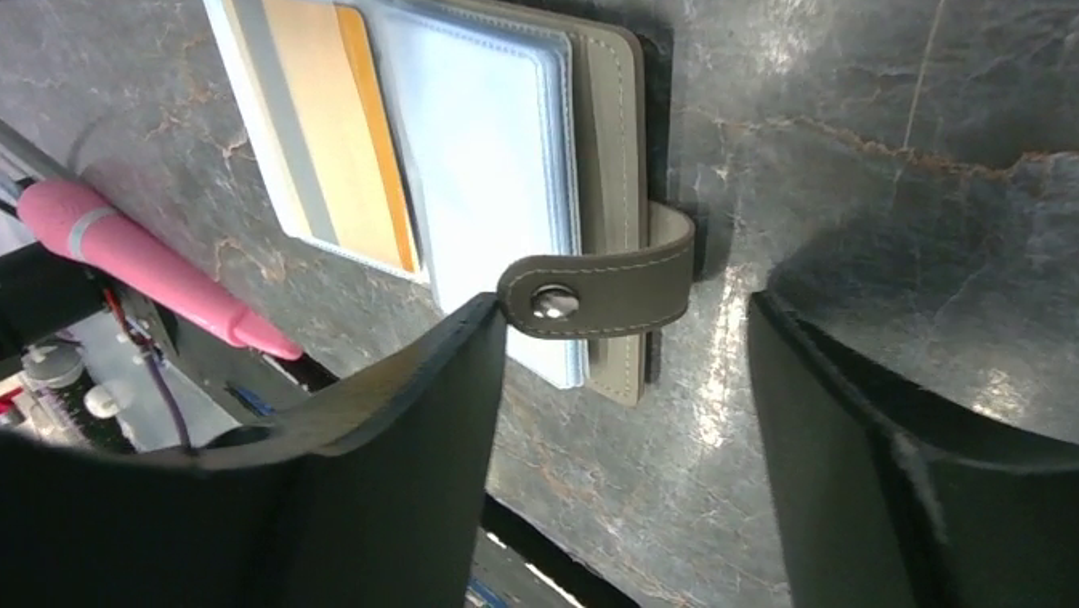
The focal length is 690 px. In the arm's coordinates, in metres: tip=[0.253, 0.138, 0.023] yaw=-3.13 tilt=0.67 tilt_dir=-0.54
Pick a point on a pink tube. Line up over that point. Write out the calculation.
Pink tube: pixel (85, 231)
Spot straight below the gripper: (627, 305)
Gap right in the picture ≈ -0.407 m
Gap up in the picture ≈ -0.128 m, ignoring height (the point only appears above the landing spot because of the viewpoint)
Picture right, in the arm's axes = (cos(yaw), sin(yaw)) = (cos(-3.13), sin(-3.13)) = (-1.000, -0.012)
Picture up, in the arm's axes = (-sin(yaw), cos(yaw)) = (0.012, -1.000)
Move = gap right × picture right + gap up × picture up = -0.407 × (-1.000, -0.012) + (-0.128) × (0.012, -1.000) = (0.405, 0.133) m
Goal = tip + move = (0.253, 0.138) + (0.405, 0.133) = (0.658, 0.271) m
Length of the move = √(0.405² + 0.133²) = 0.426 m
Already lined up (within 0.02 m)? 0.426 ≥ 0.02, so no
